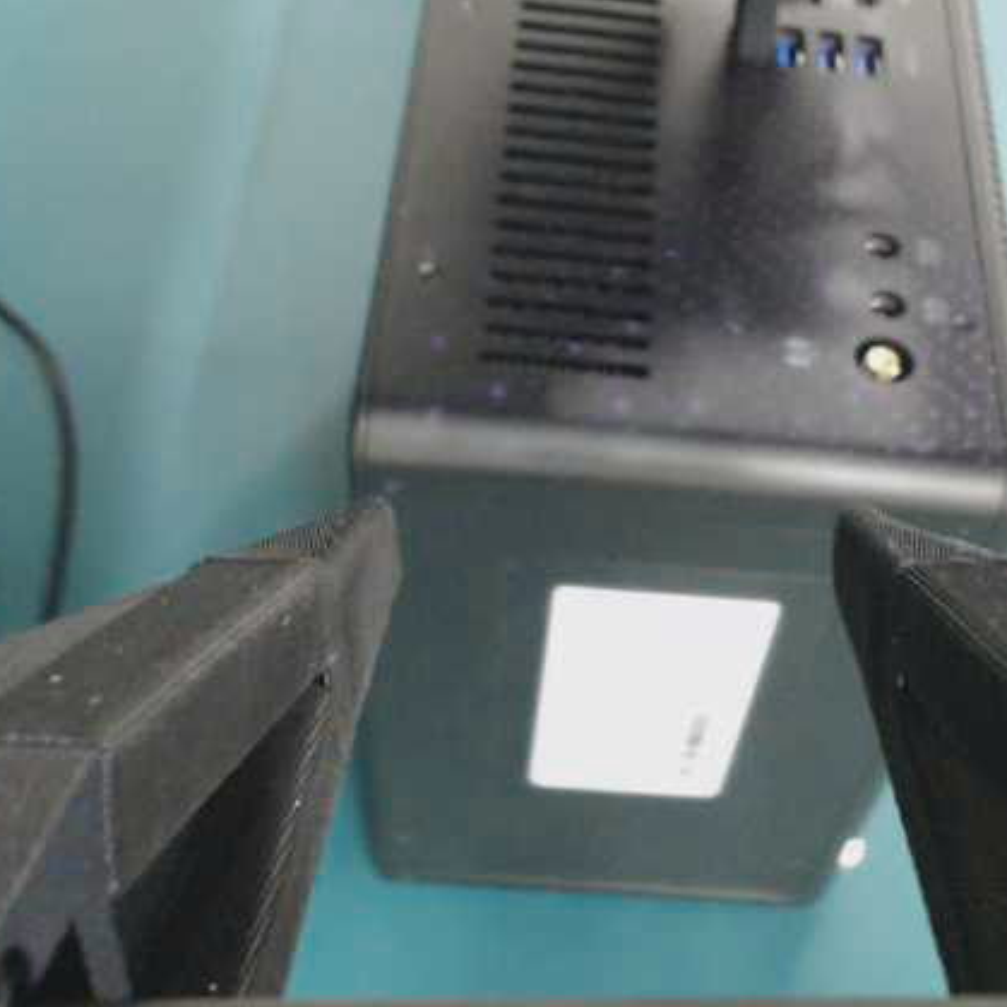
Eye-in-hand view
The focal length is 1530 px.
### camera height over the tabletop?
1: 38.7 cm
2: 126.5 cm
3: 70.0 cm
1: 38.7 cm

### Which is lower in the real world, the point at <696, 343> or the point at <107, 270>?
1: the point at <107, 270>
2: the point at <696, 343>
1: the point at <107, 270>

